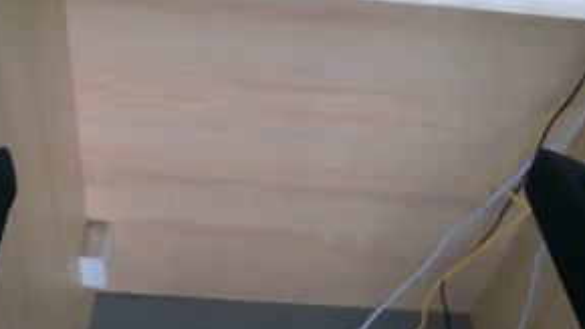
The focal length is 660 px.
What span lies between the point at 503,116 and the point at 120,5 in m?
0.519

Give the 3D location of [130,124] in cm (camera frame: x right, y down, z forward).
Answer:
(-21.4, -5.1, 85.2)

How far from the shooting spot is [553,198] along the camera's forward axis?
0.423 ft

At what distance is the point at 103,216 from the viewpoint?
0.972m

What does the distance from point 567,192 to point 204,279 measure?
1030 mm

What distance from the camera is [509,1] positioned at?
321mm

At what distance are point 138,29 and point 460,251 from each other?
2.144ft

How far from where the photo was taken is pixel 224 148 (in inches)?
35.52

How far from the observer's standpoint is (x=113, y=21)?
0.742 metres

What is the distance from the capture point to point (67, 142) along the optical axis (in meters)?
0.794

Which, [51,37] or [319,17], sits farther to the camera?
[319,17]

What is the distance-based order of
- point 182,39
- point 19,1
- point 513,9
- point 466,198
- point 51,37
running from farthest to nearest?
point 466,198
point 182,39
point 51,37
point 19,1
point 513,9

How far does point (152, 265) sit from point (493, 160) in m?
0.551

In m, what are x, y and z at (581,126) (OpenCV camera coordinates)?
(0.377, -0.048, 0.919)

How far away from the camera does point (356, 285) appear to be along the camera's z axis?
1174 mm

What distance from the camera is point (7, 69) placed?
538 mm

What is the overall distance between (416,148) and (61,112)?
481mm

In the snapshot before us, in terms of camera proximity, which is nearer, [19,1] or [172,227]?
[19,1]

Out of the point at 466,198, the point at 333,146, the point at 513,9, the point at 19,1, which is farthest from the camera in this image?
the point at 466,198

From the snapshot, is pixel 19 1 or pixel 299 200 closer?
pixel 19 1

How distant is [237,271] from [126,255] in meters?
0.188

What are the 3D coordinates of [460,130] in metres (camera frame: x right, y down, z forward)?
(0.224, -0.044, 0.929)

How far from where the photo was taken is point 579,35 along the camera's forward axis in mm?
842
